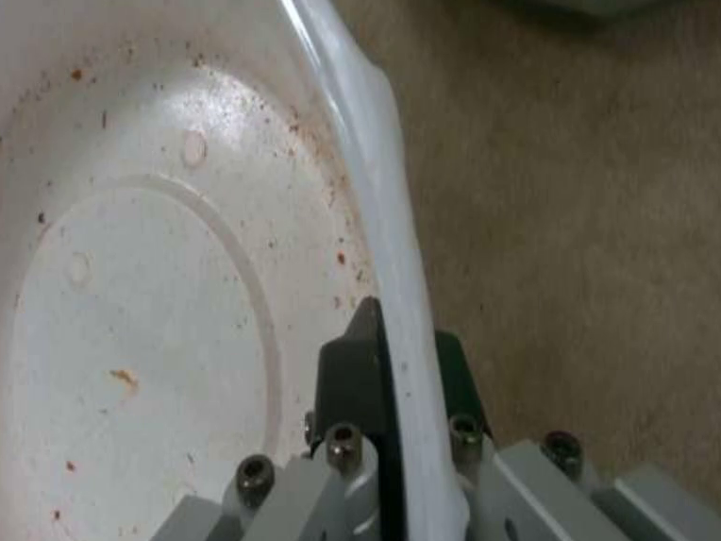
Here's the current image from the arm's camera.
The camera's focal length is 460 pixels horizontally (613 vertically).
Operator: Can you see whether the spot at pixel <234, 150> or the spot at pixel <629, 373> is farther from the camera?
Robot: spot at pixel <629, 373>
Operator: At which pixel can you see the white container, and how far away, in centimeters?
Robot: <127, 324>, 18.7 centimeters
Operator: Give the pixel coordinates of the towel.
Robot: Not in view.
